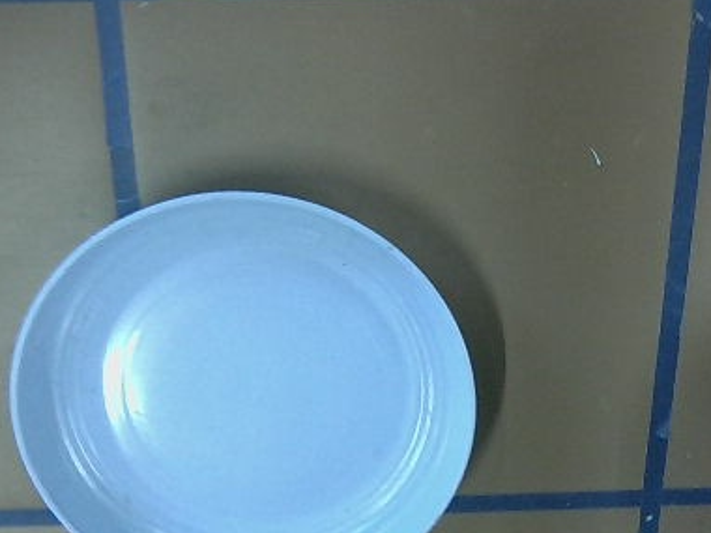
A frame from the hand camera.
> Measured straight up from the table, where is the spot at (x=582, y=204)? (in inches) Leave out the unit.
0.0
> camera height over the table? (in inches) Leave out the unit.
14.5
